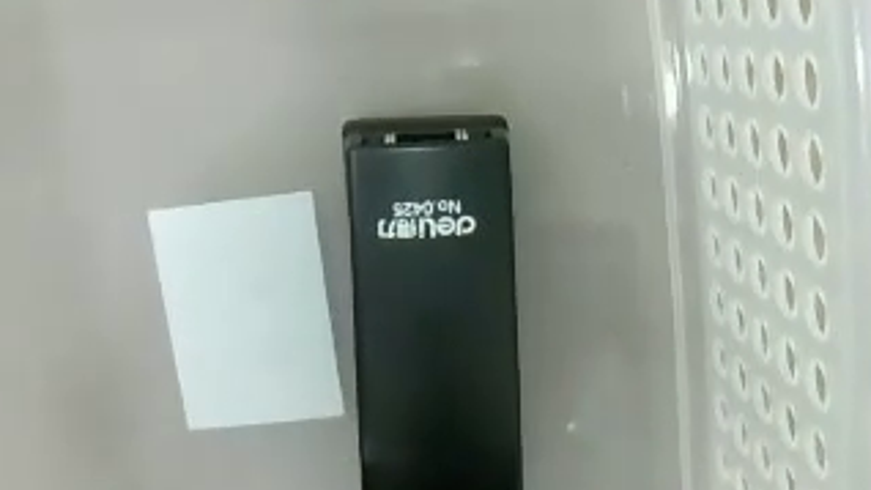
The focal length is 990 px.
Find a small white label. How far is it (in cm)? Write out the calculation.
Position in the image: (236, 261)
Edges: (229, 201), (263, 423)
Size in pixels = sqrt((263 - 229)^2 + (423 - 201)^2) = 225 px
True size: about 4.9 cm
Depth = focal length * true size / size in pixels = 990 * 4.9 / 225 = 21.6 cm
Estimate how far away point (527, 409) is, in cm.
21.4
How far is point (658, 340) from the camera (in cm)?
20.9
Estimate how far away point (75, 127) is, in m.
0.200
